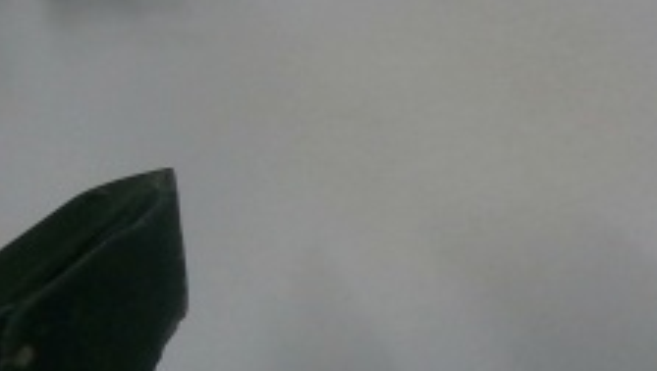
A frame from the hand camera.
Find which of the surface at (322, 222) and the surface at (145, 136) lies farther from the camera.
surface at (145, 136)
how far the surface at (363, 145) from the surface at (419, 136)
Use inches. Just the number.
0.7
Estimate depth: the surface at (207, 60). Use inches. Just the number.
10.6
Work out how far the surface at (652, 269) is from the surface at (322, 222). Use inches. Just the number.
3.6
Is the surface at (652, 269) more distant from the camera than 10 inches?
no
